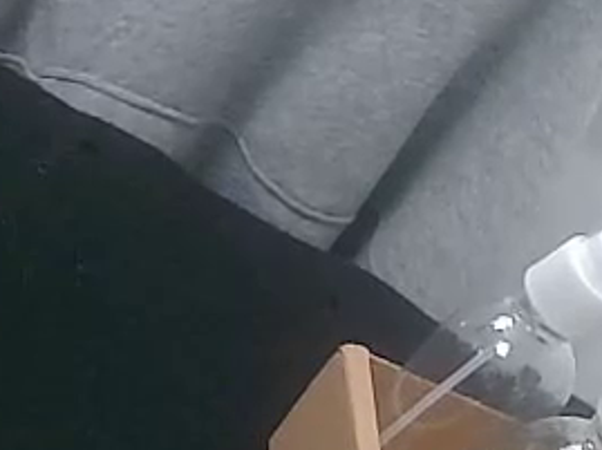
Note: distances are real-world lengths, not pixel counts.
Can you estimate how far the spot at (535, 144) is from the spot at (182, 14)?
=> Just about 24.5 cm.
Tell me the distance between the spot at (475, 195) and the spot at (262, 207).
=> Looks like 14.6 cm.
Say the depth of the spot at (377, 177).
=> Close to 70.7 cm.
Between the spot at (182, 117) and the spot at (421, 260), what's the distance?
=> It's about 19.3 cm.
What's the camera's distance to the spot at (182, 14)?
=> Looks like 64.9 cm.
